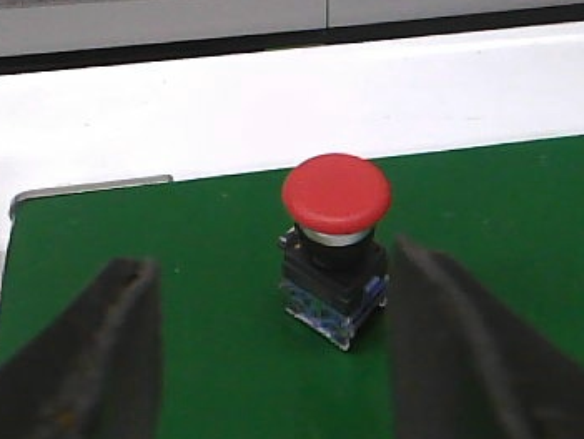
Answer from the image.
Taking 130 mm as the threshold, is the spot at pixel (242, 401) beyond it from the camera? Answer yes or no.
Yes.
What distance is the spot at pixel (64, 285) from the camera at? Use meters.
0.365 m.
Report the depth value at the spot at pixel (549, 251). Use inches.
14.5 in.
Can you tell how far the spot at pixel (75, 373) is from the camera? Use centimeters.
8.7 cm.
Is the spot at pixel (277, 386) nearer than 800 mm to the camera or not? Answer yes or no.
Yes.
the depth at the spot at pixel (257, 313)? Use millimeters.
351 mm.
